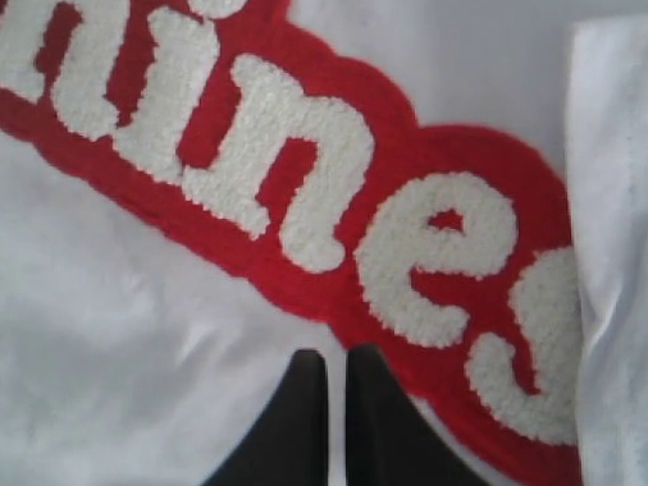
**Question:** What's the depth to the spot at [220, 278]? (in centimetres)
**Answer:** Approx. 17.5 cm

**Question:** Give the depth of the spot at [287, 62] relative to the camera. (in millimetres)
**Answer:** Approx. 163 mm

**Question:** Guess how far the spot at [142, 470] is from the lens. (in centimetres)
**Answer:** Approx. 18.6 cm

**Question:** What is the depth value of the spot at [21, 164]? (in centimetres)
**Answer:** Approx. 18.8 cm

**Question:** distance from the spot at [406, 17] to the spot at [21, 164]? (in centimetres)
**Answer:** Approx. 11.9 cm

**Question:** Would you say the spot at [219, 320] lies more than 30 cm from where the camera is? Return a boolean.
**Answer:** False

